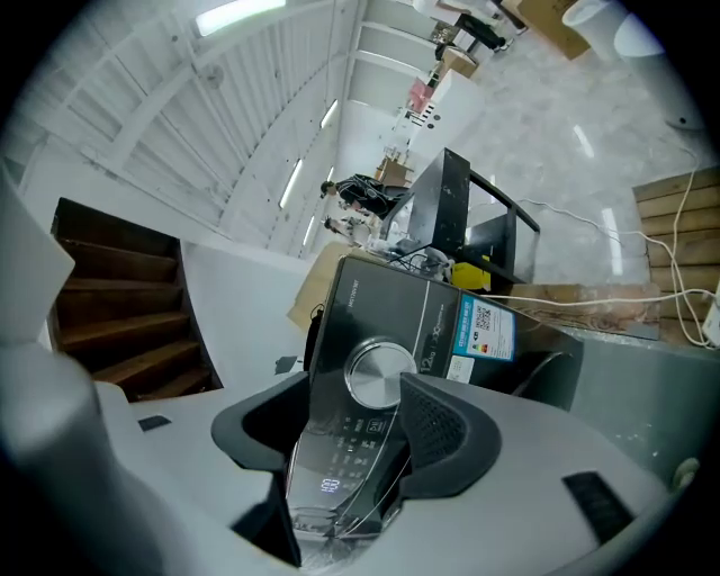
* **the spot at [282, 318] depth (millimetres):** 1513
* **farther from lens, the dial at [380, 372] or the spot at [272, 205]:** spot at [272, 205]
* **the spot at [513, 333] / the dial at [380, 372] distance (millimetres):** 202
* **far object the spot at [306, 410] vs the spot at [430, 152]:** spot at [430, 152]
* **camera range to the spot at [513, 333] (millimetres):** 183
